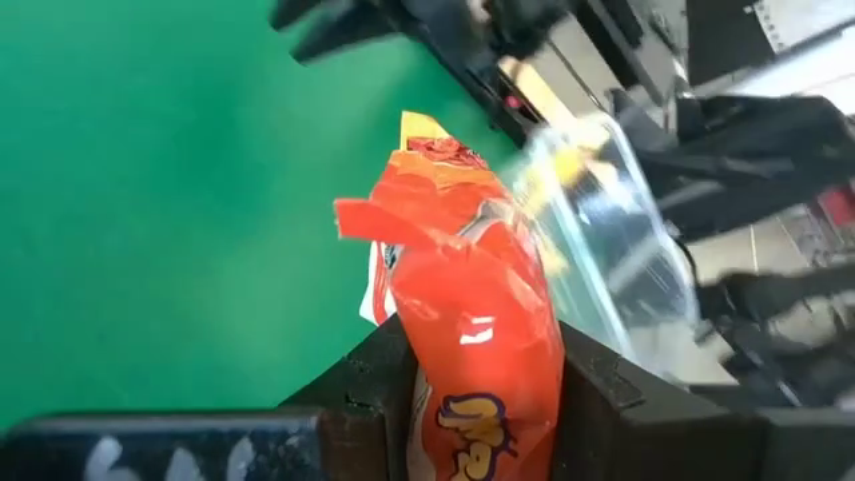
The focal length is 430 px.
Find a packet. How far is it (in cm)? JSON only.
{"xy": [458, 269], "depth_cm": 7.1}
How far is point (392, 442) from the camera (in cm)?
6.4
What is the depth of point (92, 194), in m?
0.280
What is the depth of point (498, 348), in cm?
7.0
